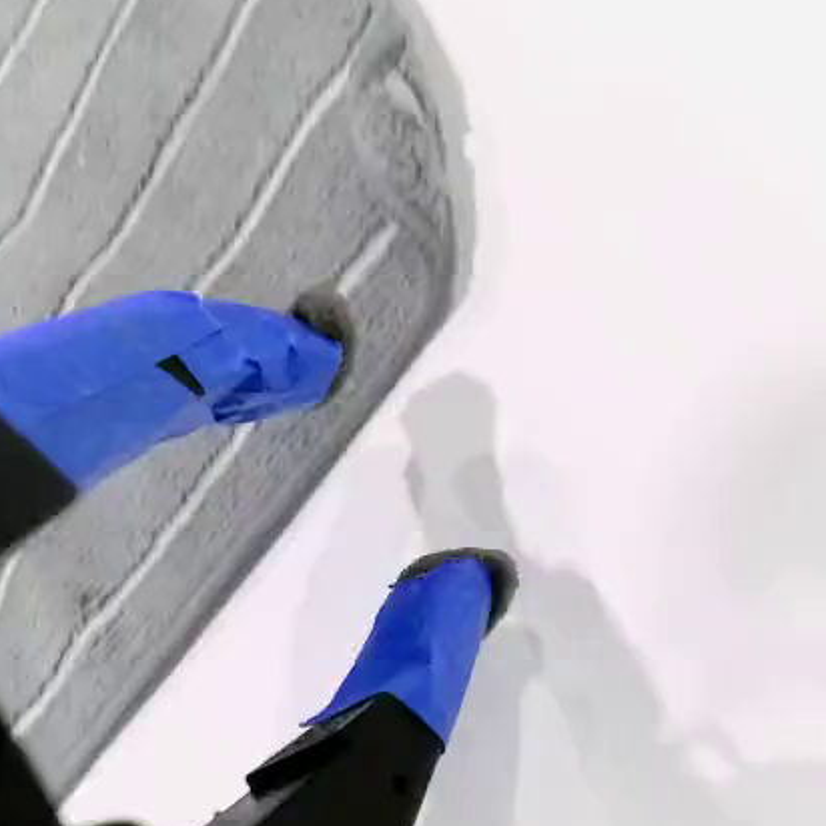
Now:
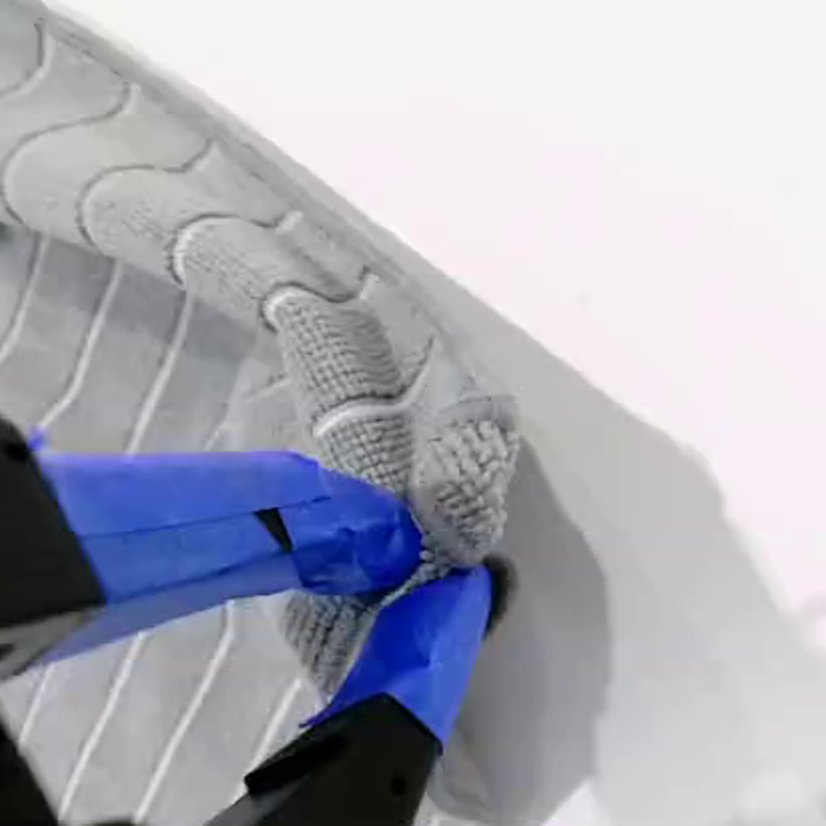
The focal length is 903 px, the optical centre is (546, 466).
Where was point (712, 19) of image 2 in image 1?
out of view
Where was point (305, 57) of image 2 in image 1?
out of view
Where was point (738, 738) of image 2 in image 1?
hidden
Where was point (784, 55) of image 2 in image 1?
out of view
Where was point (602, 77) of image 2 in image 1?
out of view
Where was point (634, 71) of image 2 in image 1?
out of view
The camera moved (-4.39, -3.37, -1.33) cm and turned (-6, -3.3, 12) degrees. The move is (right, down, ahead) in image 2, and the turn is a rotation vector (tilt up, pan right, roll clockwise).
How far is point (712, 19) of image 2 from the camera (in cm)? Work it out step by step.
In image 1: out of view, so can't triangulate
Depth by eye ~ 16.9 cm
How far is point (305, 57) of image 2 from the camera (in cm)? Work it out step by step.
In image 1: out of view, so can't triangulate
Depth by eye ~ 20.4 cm
